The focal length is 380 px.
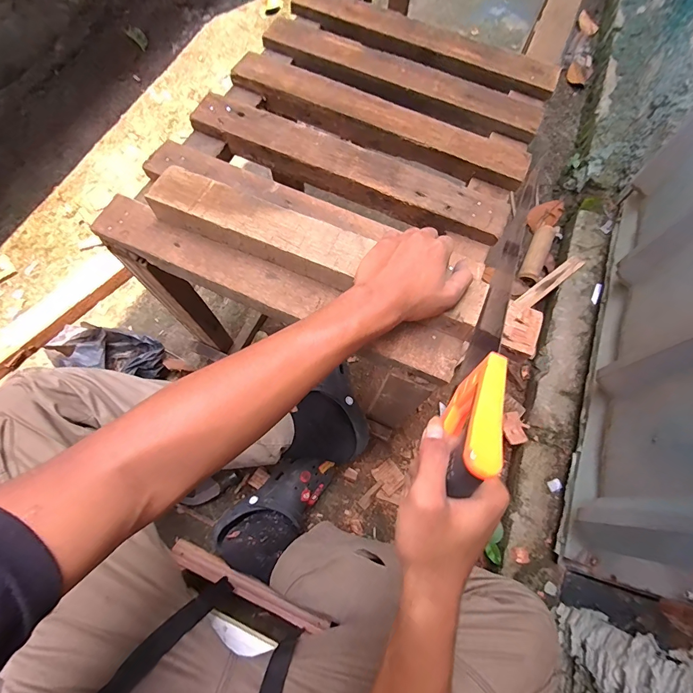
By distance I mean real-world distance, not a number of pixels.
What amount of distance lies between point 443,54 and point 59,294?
951 mm

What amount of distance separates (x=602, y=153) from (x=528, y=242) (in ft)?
1.031

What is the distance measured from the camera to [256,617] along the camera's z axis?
0.679 metres

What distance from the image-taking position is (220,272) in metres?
0.442

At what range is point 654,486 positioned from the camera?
0.512 m

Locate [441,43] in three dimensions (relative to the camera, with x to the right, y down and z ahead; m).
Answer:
(0.154, -0.493, 0.614)

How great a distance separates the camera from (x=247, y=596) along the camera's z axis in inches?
23.81

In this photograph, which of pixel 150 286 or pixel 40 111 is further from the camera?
pixel 40 111

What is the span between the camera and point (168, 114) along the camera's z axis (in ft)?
3.700

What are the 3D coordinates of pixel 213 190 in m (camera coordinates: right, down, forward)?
(-0.153, -0.180, 0.435)

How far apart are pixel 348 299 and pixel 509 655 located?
46.8cm

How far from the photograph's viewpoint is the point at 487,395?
268mm

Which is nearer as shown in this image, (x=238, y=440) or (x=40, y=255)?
(x=238, y=440)

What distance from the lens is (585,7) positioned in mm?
1415

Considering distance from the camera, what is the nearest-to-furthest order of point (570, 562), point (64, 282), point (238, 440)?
1. point (238, 440)
2. point (570, 562)
3. point (64, 282)

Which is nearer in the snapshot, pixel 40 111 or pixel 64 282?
pixel 64 282

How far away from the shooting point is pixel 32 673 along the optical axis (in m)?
0.371

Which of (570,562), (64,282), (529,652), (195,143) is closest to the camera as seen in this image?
(529,652)

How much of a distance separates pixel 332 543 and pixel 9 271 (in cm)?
97.0

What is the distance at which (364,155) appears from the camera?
1.707 ft

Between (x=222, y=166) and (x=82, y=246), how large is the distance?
0.656 meters

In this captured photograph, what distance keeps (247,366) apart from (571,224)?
40.03 inches

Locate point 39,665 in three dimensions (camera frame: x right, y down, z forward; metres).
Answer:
(-0.304, 0.316, 0.373)
